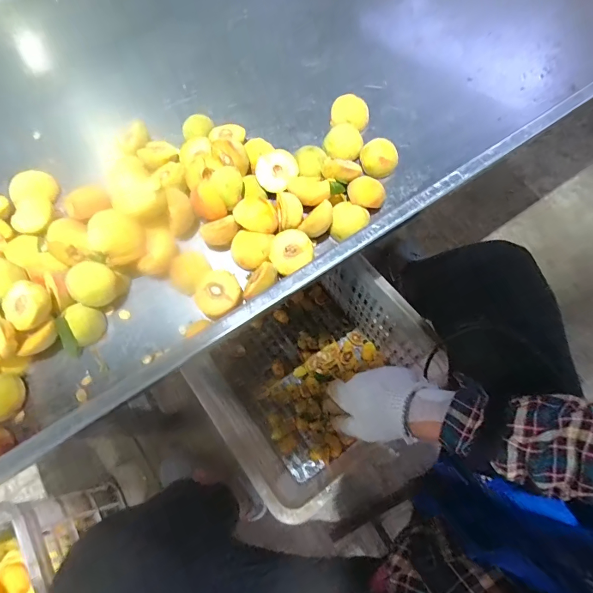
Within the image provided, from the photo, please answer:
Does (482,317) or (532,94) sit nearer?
(482,317)

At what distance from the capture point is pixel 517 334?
17.98 inches

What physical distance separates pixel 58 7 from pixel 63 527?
979 mm

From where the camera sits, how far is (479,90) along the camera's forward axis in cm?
63.1

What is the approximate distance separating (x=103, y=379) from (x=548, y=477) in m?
0.50

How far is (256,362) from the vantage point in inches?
33.82

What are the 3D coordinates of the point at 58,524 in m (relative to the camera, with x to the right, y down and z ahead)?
(-0.399, 0.383, 0.611)

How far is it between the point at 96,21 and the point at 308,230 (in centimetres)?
66.7

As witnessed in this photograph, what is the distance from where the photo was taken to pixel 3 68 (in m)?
0.69

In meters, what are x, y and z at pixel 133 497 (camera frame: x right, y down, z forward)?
(-0.370, 0.456, 0.827)

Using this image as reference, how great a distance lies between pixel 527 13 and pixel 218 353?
0.94 m

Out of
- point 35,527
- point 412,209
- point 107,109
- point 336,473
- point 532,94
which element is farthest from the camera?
point 336,473

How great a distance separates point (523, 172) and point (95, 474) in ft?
4.44

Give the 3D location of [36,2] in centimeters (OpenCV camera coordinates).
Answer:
(-52.3, -59.3, 73.3)

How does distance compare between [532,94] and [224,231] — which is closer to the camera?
[224,231]

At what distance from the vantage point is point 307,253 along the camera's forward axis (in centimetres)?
47.9

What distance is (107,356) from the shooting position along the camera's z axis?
48.5 cm

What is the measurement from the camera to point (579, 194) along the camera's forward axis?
1.00 m

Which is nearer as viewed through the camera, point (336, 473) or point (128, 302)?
point (128, 302)

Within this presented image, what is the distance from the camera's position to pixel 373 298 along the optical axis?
682 mm

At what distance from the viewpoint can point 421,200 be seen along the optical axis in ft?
1.60

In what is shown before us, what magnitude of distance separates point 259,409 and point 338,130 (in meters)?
0.59

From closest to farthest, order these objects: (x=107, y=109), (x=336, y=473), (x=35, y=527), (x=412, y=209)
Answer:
1. (x=412, y=209)
2. (x=35, y=527)
3. (x=107, y=109)
4. (x=336, y=473)
